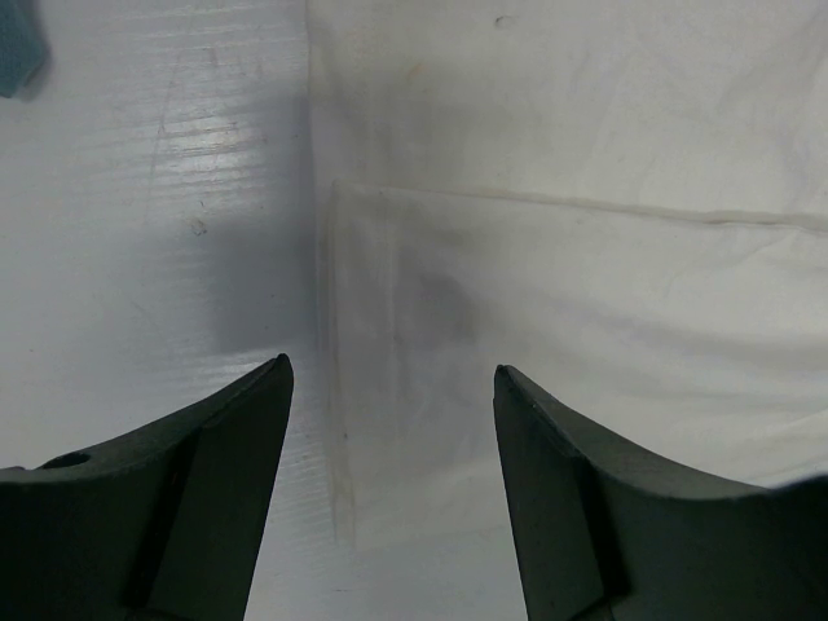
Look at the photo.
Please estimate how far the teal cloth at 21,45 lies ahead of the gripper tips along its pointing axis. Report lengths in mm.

60 millimeters

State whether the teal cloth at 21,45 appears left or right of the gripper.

left

